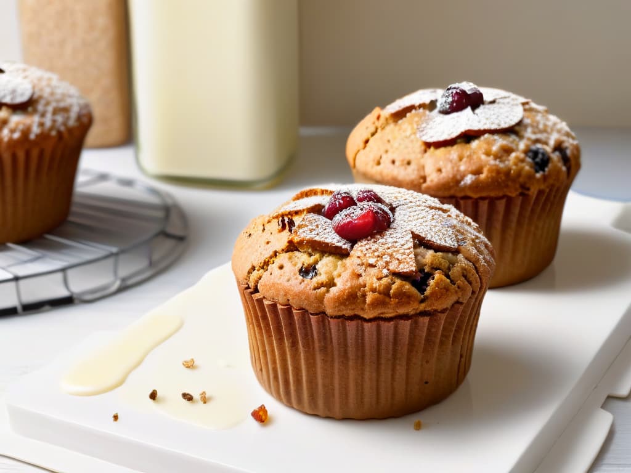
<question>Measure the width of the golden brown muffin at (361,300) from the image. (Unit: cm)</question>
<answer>7.4 centimetres, roughly.</answer>
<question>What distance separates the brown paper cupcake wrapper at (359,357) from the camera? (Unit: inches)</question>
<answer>The camera is 15.0 inches from the brown paper cupcake wrapper at (359,357).</answer>
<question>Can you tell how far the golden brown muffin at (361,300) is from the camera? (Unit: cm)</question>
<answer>Depth: 36.9 centimetres.</answer>
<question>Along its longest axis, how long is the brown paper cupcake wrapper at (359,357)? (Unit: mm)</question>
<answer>I'd guess 67 millimetres.</answer>
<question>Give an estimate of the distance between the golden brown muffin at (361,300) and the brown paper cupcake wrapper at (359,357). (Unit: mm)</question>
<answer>About 21 millimetres.</answer>
